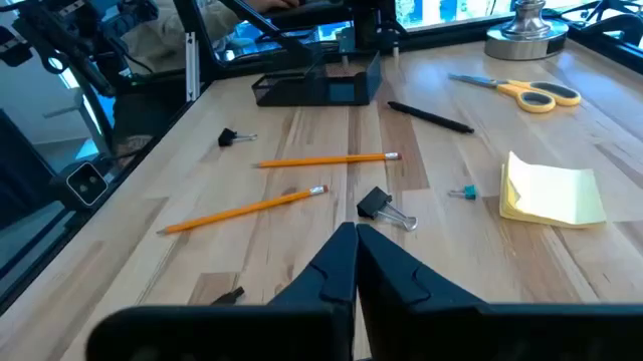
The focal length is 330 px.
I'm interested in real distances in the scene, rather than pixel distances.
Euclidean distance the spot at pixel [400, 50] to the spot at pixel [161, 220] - 56.3cm
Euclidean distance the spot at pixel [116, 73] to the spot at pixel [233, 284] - 72.5cm
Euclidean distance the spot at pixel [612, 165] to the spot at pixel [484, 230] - 15.9cm
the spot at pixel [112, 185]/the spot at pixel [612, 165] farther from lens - The spot at pixel [112, 185]
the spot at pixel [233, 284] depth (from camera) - 28.1cm
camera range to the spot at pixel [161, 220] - 36.7cm
